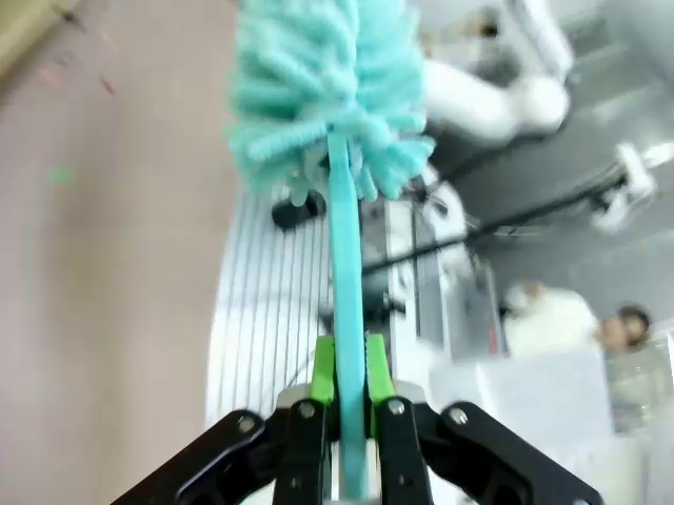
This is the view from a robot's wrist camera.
Find the depth of the spot at pixel (116, 385).
A. 37 centimetres
B. 70 centimetres

A. 37 centimetres

How far does the camera sit from the spot at pixel (577, 177)?
A. 35 centimetres
B. 246 centimetres
C. 128 centimetres
D. 67 centimetres

B. 246 centimetres

In this picture, how far from the camera is the spot at pixel (576, 140)?
A. 170 centimetres
B. 256 centimetres
C. 76 centimetres
D. 114 centimetres

B. 256 centimetres

